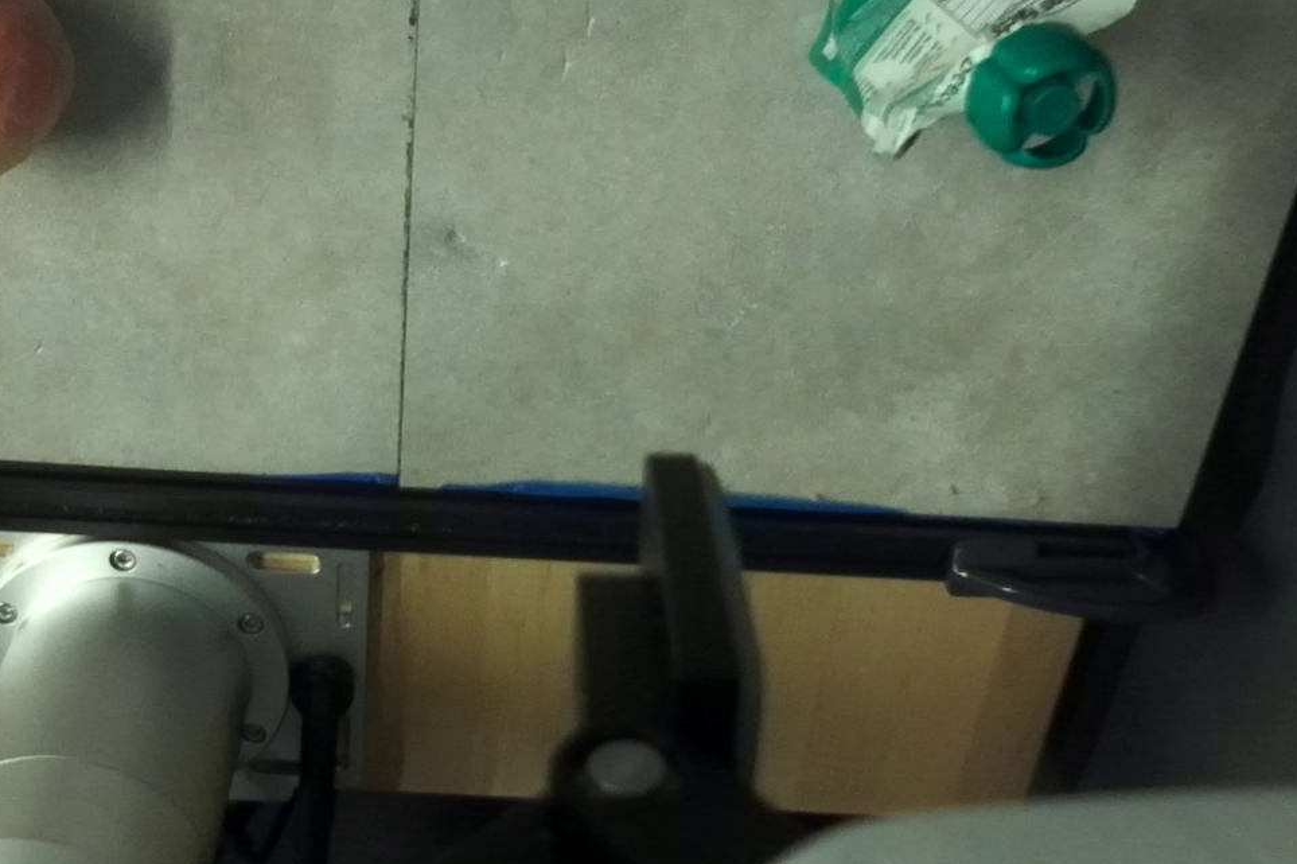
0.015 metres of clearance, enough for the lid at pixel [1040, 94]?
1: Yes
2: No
2: No
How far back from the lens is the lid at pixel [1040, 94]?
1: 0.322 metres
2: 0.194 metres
1: 0.322 metres
